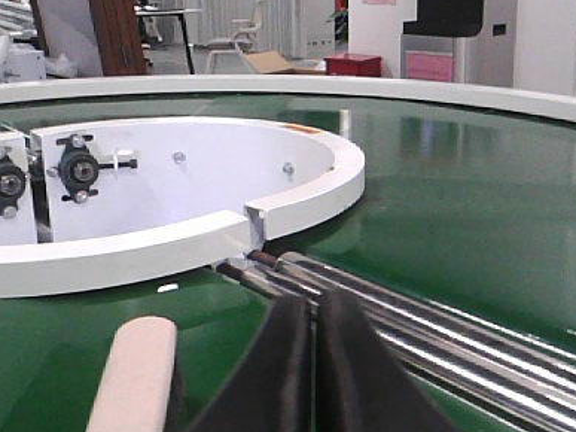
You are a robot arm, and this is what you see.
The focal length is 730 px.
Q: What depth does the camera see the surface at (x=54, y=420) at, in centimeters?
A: Somewhere near 46.8 cm.
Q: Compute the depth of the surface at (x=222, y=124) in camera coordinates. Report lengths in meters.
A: Maybe 1.163 m.
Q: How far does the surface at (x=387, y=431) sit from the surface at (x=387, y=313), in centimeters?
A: The distance is about 52.2 cm.
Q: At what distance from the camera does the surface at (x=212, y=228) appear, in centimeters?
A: Depth: 68.1 cm.
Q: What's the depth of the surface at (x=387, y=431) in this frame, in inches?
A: That's 3.2 in.
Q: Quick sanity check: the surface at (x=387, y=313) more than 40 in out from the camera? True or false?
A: false
